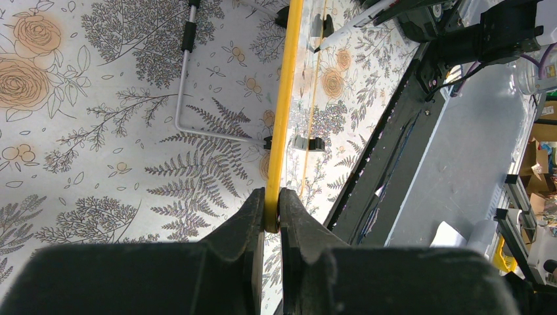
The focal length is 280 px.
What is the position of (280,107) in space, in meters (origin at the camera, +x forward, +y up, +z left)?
(0.126, 0.024, 0.000)

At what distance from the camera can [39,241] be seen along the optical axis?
0.710ft

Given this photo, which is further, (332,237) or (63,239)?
(63,239)

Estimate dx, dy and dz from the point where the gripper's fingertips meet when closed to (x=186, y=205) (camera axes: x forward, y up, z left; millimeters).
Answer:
(130, -25, 90)

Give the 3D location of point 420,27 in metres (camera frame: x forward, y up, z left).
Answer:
(0.452, 0.215, -0.228)

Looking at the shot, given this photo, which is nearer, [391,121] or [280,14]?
[280,14]

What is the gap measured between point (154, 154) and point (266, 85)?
0.14 meters

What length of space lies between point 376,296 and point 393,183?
18.89 inches

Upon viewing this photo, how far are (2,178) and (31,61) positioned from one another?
0.09 meters

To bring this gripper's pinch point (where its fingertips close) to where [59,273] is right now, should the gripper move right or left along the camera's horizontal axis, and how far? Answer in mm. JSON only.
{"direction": "left", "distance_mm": 23}

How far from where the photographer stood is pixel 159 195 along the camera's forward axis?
0.27 meters

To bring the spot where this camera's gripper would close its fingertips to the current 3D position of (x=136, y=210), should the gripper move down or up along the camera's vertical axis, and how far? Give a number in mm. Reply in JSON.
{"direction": "down", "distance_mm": 26}

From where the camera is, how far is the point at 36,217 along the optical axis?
214 mm

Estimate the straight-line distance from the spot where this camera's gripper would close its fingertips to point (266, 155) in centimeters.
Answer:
18.3

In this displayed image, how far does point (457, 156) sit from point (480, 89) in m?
0.19

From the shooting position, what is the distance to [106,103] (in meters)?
0.24

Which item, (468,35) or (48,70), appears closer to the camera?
(48,70)

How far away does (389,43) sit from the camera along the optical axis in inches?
17.97

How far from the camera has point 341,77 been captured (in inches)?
15.61

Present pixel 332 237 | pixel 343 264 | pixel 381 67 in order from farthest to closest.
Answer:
pixel 381 67
pixel 332 237
pixel 343 264

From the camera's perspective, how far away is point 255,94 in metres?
0.32

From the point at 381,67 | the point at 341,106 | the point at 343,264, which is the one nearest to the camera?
the point at 343,264

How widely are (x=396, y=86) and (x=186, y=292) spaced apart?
504 mm

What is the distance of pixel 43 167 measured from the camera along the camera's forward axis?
21.6 centimetres

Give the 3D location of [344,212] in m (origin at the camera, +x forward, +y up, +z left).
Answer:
(0.411, -0.075, -0.094)

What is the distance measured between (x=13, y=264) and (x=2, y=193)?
54 mm

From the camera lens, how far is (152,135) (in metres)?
0.26
